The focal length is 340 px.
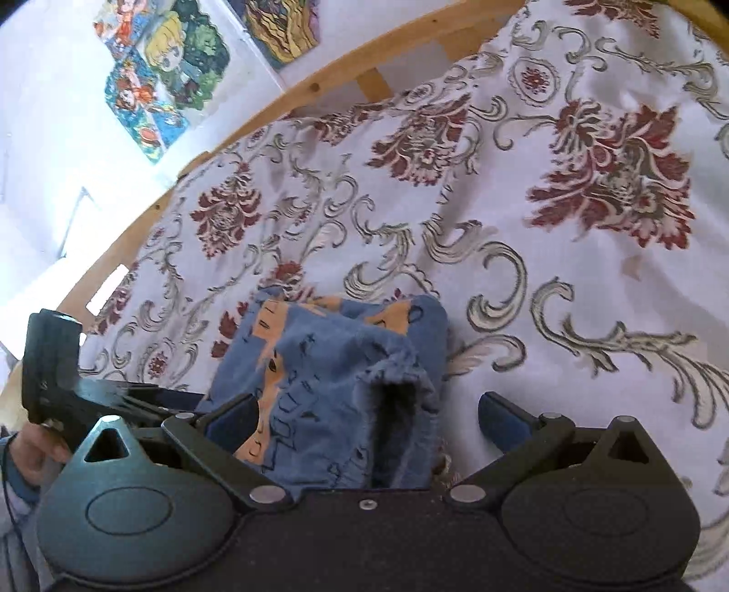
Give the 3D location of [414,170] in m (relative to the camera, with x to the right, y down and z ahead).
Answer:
(0.055, -0.171, 0.380)

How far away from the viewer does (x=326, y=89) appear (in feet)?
1.976

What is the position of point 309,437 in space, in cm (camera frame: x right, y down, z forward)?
(-3.1, 6.5, 16.8)

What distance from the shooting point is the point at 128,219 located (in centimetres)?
110.3

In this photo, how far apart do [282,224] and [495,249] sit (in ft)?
1.187

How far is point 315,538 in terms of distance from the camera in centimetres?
4.5

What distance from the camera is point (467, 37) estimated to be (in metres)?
0.458

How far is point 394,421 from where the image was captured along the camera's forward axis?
0.143 metres

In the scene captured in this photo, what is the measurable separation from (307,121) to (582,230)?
58.6 cm

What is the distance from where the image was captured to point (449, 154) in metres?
0.349

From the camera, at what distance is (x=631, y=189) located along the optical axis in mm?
169

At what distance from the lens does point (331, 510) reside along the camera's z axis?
5.2 cm

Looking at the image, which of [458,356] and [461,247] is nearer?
[458,356]

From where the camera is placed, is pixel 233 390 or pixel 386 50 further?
pixel 386 50

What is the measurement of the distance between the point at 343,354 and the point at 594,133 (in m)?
0.271

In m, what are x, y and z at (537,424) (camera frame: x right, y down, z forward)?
(0.050, 0.033, 0.088)

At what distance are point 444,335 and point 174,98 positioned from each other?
1009mm

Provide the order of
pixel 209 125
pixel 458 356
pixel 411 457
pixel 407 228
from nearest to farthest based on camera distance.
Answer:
1. pixel 411 457
2. pixel 458 356
3. pixel 407 228
4. pixel 209 125

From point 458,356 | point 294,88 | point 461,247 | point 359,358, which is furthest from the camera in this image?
point 294,88

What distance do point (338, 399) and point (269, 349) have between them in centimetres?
10.7

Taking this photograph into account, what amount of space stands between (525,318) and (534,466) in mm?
134

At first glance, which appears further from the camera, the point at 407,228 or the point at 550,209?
the point at 407,228

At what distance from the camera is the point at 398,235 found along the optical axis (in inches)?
12.39
